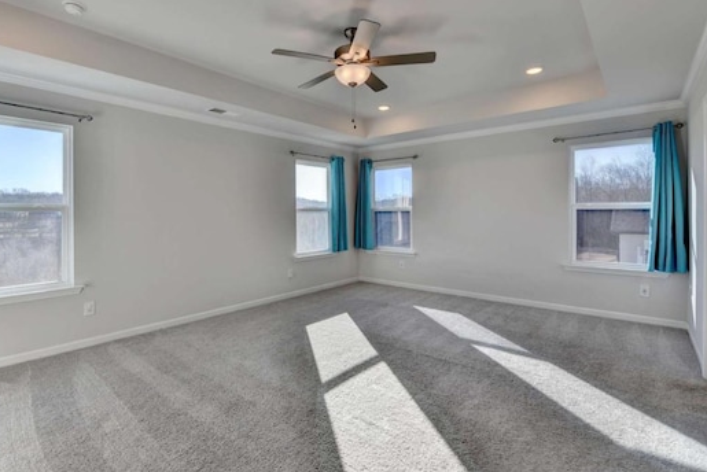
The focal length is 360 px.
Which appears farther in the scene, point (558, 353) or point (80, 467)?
point (558, 353)

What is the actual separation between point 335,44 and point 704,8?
246cm

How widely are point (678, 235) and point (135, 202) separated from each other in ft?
18.4

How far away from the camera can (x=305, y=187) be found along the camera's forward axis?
18.7 ft

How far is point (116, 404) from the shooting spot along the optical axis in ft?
8.28

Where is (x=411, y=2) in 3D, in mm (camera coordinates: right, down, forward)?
(397, -1612, 2420)

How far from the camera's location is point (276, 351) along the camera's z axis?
135 inches

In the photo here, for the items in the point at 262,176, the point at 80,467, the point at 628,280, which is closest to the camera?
the point at 80,467

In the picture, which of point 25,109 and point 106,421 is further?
point 25,109

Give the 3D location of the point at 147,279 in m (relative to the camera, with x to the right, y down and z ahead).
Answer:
(-2.23, 0.46, 4.00)

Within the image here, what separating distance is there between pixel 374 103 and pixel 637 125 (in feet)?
10.0

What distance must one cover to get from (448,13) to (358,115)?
2949 millimetres

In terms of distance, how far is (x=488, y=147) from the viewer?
5.07 metres

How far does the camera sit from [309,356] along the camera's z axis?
3.32m

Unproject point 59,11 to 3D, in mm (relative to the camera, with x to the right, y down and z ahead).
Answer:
(-2121, -1626, 2583)

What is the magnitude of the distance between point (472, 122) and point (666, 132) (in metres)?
2.00

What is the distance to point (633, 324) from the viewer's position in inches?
158

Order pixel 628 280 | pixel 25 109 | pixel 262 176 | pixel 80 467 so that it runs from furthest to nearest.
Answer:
pixel 262 176
pixel 628 280
pixel 25 109
pixel 80 467

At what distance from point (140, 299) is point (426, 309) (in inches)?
131

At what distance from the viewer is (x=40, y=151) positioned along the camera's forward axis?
3.30 metres

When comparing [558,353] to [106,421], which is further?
[558,353]

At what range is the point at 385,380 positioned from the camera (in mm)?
2826

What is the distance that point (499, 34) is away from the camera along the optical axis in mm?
2894
